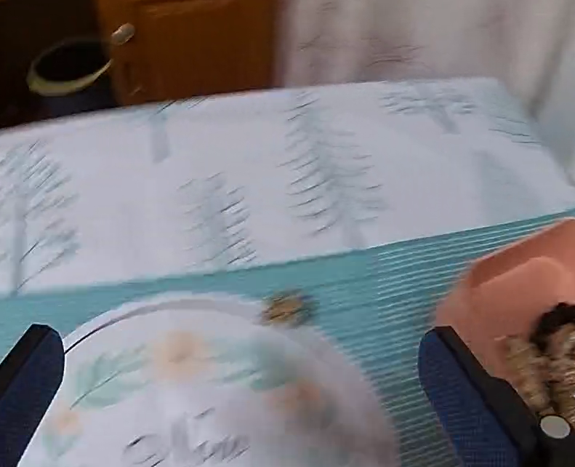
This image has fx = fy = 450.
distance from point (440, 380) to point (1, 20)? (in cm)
roughly 135.1 cm

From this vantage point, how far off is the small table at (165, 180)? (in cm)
roughly 29.1 cm

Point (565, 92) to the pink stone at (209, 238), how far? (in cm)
I can't answer that: there isn't a pink stone in the photo.

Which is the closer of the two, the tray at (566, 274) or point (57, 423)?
point (57, 423)

